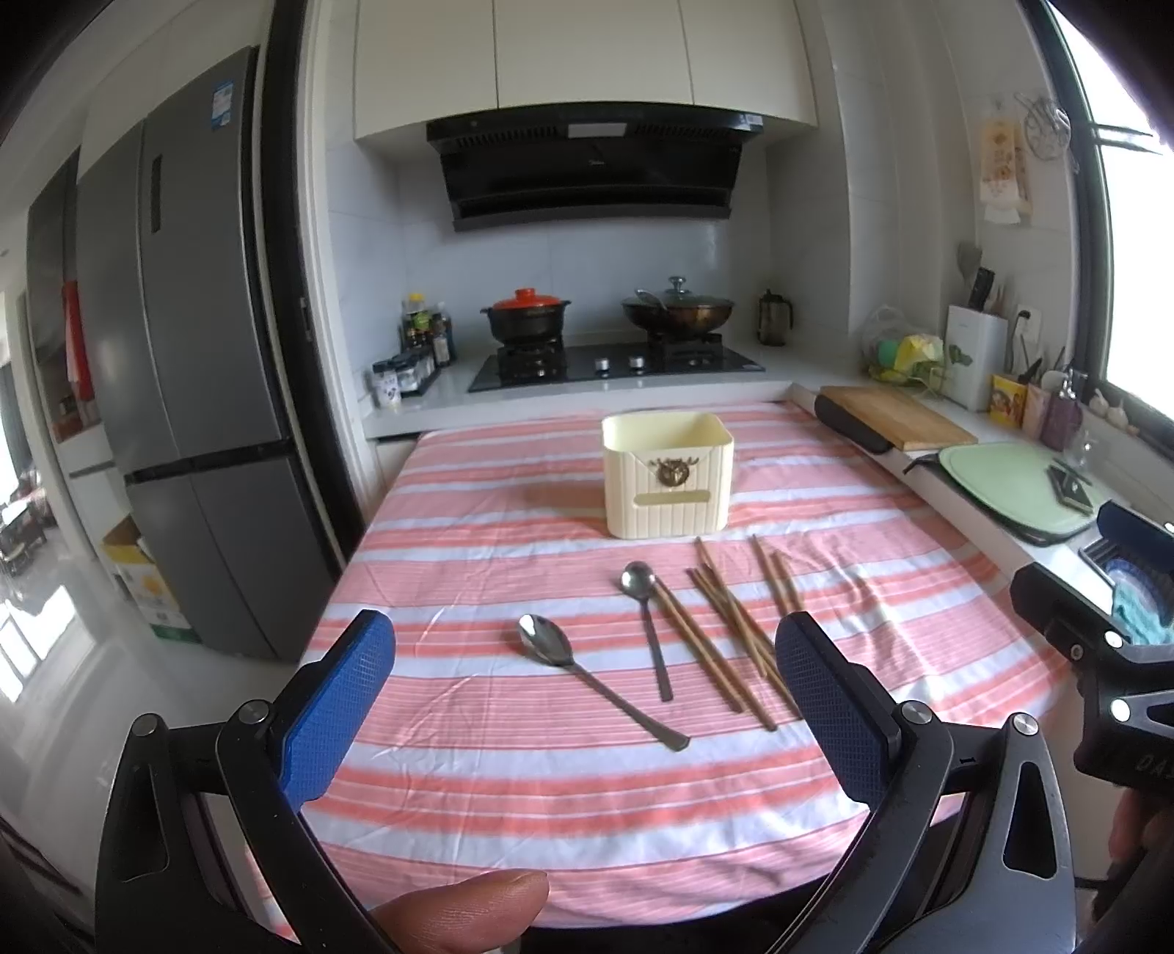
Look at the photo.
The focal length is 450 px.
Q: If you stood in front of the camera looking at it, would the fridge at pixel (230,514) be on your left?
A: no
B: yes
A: A
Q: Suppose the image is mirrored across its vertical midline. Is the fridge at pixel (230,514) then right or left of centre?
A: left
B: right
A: B
